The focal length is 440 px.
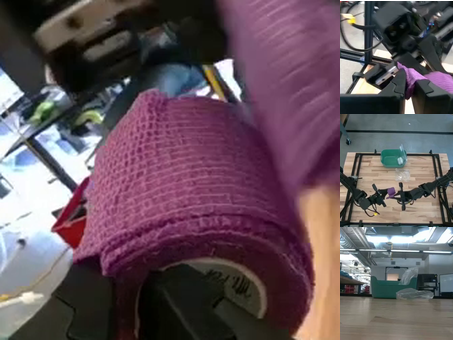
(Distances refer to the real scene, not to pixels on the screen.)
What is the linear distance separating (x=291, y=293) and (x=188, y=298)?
0.037 meters

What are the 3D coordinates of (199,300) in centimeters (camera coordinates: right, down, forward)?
(0.4, 2.2, 7.4)

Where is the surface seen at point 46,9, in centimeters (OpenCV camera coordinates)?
(-4.6, -6.0, 15.8)

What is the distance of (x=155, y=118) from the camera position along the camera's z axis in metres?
0.114

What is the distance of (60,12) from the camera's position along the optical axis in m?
0.160

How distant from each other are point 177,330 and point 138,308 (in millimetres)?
25

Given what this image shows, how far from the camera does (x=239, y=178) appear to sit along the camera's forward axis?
0.337 feet

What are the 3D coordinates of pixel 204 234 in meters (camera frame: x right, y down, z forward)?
(0.006, 0.013, 0.090)

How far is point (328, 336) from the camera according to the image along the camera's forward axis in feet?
1.288

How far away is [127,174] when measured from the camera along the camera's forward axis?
103 millimetres

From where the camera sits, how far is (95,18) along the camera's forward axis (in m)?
0.167

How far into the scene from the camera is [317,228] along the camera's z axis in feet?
1.606

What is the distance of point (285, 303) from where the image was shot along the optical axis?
0.104m

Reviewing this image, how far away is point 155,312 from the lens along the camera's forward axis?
7.9 centimetres
